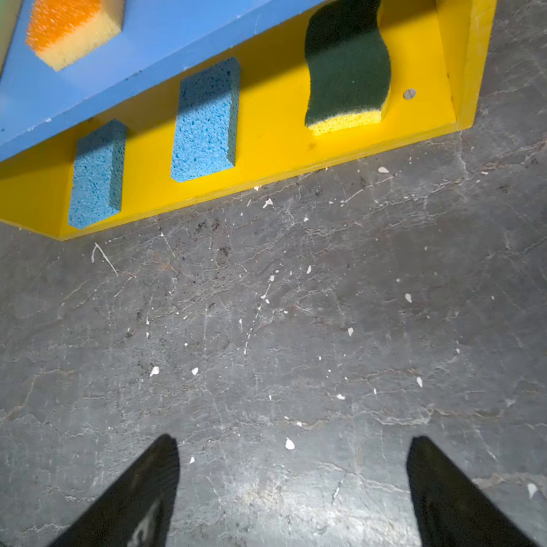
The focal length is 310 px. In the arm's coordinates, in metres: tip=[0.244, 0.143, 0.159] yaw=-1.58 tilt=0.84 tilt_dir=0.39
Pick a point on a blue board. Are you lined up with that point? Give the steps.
Blue board: at (174, 33)
Going straight down, the gripper lands at: (372, 403)
Gap right in the image: about -0.073 m
Gap up in the image: about 0.200 m
Image right, in the arm's axes = (cos(yaw), sin(yaw)) = (cos(-1.58), sin(-1.58)) = (-0.009, -1.000)
Image up, in the arm's axes = (-sin(yaw), cos(yaw)) = (1.000, -0.009)
Move = gap right * image right + gap up * image up = -0.073 * (-0.009, -1.000) + 0.200 * (1.000, -0.009) = (0.201, 0.071) m
Goal = tip + move = (0.244, 0.143) + (0.201, 0.071) = (0.445, 0.214) m
Distance to move = sqrt(0.201^2 + 0.071^2) = 0.213 m
Lined up (within 0.02 m)? 0.213 >= 0.02, so no
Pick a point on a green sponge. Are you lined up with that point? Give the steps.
Green sponge: at (344, 48)
Going straight down, the gripper lands at: (372, 403)
Gap right in the image: about 0.007 m, after correcting for the viewing angle (in raw pixels, the point is left of the landing spot)
Gap up in the image: about 0.269 m
Image right, in the arm's axes = (cos(yaw), sin(yaw)) = (cos(-1.58), sin(-1.58)) = (-0.009, -1.000)
Image up, in the arm's axes = (-sin(yaw), cos(yaw)) = (1.000, -0.009)
Move = gap right * image right + gap up * image up = 0.007 * (-0.009, -1.000) + 0.269 * (1.000, -0.009) = (0.269, -0.009) m
Goal = tip + move = (0.244, 0.143) + (0.269, -0.009) = (0.513, 0.134) m
Distance to move = sqrt(0.269^2 + (-0.009)^2) = 0.269 m
Lined up (within 0.02 m)? 0.269 >= 0.02, so no
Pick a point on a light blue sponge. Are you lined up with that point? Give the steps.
Light blue sponge: at (204, 141)
Going straight down, the gripper lands at: (372, 403)
Gap right in the image: about -0.147 m
Gap up in the image: about 0.238 m
Image right, in the arm's axes = (cos(yaw), sin(yaw)) = (cos(-1.58), sin(-1.58)) = (-0.009, -1.000)
Image up, in the arm's axes = (-sin(yaw), cos(yaw)) = (1.000, -0.009)
Move = gap right * image right + gap up * image up = -0.147 * (-0.009, -1.000) + 0.238 * (1.000, -0.009) = (0.239, 0.145) m
Goal = tip + move = (0.244, 0.143) + (0.239, 0.145) = (0.483, 0.288) m
Distance to move = sqrt(0.239^2 + 0.145^2) = 0.280 m
Lined up (within 0.02 m)? 0.280 >= 0.02, so no
